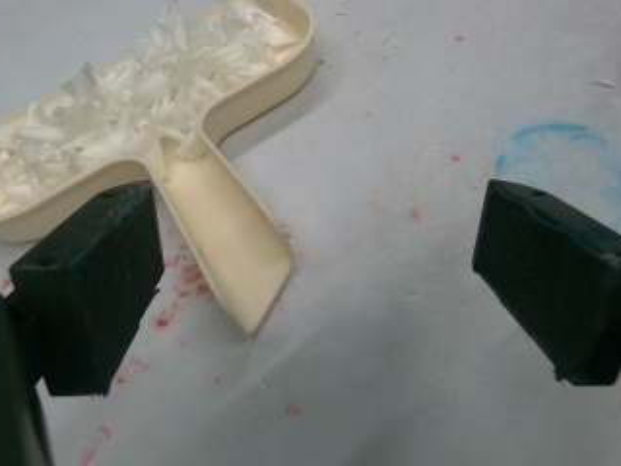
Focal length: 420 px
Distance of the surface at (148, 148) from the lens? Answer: About 17.2 centimetres.
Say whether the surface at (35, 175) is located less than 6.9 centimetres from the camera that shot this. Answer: No.
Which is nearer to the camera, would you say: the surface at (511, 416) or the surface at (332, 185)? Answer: The surface at (511, 416).
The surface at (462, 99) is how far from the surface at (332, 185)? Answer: About 6.6 centimetres.
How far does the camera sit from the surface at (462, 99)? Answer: About 17.3 centimetres.
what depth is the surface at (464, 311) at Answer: About 12.7 centimetres.
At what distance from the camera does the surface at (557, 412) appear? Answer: About 11.0 centimetres.
